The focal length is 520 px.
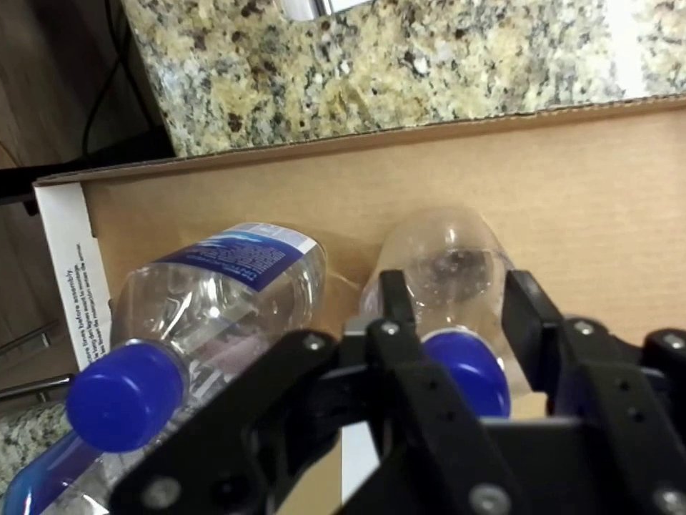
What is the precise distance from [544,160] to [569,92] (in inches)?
1.55

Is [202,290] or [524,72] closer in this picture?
[202,290]

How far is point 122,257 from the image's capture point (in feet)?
1.162

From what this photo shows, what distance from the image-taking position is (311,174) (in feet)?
1.055

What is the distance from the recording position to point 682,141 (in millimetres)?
282

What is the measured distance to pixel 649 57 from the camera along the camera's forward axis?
0.915 ft

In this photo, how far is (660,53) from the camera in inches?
10.93

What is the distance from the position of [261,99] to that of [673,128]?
0.236 meters

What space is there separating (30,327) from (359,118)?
56.38 inches

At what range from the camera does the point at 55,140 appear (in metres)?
1.289

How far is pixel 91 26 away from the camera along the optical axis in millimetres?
1220

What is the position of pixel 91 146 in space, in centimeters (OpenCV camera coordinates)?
(-60.1, -26.5, 128.3)

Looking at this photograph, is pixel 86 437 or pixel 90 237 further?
pixel 90 237

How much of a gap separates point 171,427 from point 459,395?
0.133m

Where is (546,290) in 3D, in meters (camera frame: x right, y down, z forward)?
(0.123, 0.020, 0.313)

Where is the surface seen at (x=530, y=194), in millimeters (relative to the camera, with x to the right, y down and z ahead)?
(110, -37, 302)

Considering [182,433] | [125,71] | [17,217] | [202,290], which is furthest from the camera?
[17,217]

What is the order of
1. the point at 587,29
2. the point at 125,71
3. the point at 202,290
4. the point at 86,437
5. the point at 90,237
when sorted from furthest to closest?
1. the point at 125,71
2. the point at 90,237
3. the point at 587,29
4. the point at 202,290
5. the point at 86,437

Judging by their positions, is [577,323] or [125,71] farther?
[125,71]

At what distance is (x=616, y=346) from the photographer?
11.9cm

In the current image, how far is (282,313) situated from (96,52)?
1.238 m

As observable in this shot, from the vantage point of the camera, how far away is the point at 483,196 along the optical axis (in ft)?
1.007

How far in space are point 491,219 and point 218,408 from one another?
24.4 cm
